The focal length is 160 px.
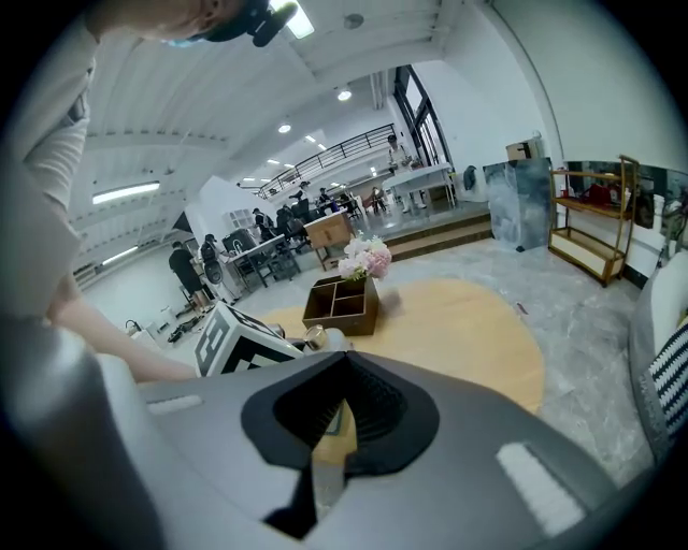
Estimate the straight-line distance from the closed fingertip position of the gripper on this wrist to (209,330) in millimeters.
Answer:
126

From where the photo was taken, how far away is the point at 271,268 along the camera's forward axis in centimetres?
294.4

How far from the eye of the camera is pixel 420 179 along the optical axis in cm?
243.3

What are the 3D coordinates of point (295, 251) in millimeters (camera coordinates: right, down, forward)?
(-1041, -430, 3180)

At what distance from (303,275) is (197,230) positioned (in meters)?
3.167

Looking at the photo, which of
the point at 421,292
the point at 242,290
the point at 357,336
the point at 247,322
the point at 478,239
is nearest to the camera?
the point at 247,322

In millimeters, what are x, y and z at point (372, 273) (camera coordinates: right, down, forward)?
(64, 1, 397)

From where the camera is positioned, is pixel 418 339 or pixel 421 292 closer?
pixel 418 339

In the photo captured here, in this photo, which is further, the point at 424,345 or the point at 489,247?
the point at 489,247

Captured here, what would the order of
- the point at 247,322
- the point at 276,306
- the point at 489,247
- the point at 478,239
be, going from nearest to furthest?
the point at 247,322 < the point at 489,247 < the point at 478,239 < the point at 276,306

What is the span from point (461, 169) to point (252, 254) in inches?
155.71

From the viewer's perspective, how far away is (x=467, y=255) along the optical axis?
1362 millimetres

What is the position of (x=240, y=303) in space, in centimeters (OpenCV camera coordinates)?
(-191.3, 54.7, 259.5)

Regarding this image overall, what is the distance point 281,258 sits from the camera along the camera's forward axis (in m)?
2.751

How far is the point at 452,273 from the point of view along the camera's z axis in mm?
1227

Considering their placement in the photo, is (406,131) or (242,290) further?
(406,131)

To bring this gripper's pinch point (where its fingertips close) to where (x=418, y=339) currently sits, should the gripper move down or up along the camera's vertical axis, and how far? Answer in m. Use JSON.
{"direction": "down", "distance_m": 0.092}

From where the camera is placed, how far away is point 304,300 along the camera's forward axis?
1805mm

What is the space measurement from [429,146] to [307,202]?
146.50 inches

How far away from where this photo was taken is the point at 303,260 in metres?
2.833

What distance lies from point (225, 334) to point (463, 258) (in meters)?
1.730

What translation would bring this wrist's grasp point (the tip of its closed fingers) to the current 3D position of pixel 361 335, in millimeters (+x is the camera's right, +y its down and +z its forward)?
(45, 106, 290)

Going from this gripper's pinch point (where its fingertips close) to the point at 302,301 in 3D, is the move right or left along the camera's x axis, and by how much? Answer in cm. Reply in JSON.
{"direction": "left", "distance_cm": 49.2}

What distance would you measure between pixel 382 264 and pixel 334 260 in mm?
2106

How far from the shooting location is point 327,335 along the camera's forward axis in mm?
217

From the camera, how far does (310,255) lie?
108.28 inches

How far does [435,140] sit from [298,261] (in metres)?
4.304
